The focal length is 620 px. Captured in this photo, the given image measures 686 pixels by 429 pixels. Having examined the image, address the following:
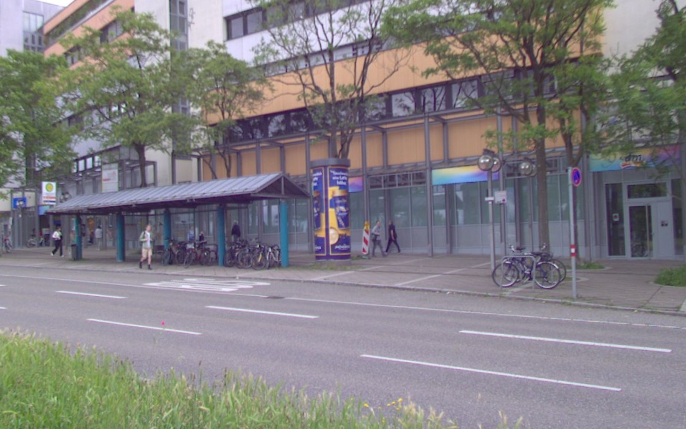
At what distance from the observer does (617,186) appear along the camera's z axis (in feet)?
96.1

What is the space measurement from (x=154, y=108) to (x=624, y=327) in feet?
99.2

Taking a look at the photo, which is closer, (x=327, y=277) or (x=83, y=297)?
(x=83, y=297)

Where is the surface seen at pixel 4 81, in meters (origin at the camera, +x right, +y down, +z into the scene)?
(-22.58, -8.57, 39.90)

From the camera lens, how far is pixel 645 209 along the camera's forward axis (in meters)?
26.5

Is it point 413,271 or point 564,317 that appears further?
point 413,271

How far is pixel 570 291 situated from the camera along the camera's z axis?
16.1m

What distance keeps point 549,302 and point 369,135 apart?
19836mm

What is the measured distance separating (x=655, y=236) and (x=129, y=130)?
25600 mm

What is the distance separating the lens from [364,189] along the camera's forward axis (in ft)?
100

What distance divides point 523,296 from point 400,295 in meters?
3.16

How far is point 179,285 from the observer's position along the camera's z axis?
2003 cm

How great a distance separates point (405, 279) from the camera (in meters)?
19.8

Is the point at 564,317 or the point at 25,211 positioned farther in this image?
the point at 25,211

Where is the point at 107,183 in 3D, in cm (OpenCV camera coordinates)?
(-1556, -203, 4004)

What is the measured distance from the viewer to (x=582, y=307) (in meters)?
13.8

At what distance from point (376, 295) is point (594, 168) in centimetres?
1330

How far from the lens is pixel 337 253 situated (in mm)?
23991

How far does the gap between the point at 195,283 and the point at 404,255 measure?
503 inches

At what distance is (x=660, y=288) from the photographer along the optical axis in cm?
1652

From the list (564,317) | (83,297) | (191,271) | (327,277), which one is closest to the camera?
(564,317)

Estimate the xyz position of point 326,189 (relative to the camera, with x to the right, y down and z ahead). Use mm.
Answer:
(-680, -918, 24104)

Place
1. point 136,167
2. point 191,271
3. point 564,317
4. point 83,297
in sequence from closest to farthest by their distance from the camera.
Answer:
point 564,317 → point 83,297 → point 191,271 → point 136,167
